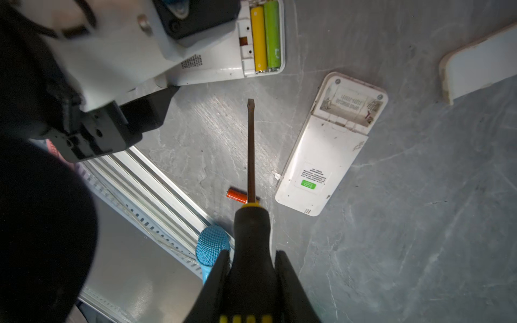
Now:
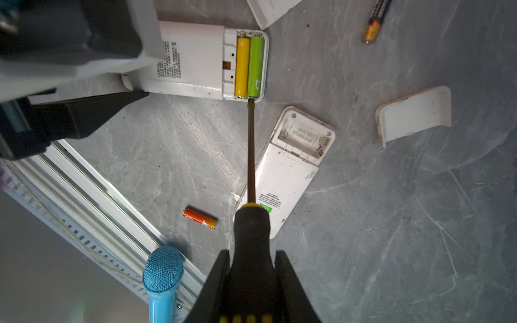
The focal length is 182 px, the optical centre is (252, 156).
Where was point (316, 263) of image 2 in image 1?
[365, 241]
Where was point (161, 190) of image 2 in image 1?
[205, 173]
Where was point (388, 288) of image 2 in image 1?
[454, 269]
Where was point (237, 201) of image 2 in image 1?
[278, 180]
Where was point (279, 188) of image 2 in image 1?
[323, 163]
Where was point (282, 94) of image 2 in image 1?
[322, 60]
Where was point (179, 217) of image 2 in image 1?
[223, 198]
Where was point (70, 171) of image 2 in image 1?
[128, 162]
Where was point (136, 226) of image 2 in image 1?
[186, 208]
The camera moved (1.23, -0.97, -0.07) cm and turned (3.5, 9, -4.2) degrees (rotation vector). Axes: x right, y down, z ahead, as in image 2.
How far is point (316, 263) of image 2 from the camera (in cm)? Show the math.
In image 1: (365, 241)
Lens distortion: small, but non-square pixels can throw off triangulation
Depth by eye ~ 24.6 cm
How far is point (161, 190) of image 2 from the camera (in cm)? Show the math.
In image 1: (205, 173)
Lens distortion: small
Corrected for the turn = (205, 173) rotated by (-3.5, -9, 4.2) degrees = (171, 181)
Disparity in x = 171 - 161 = 10 px
Pixels from centre = 171 - 252 = -81 px
Depth = (focal length * move right - pixels from centre * move ahead) / disparity = (182 * 1.23 - (-81) * (-0.07)) / 10 = (223.86 - 5.67) / 10 = 218.19 / 10 = 21.8 cm
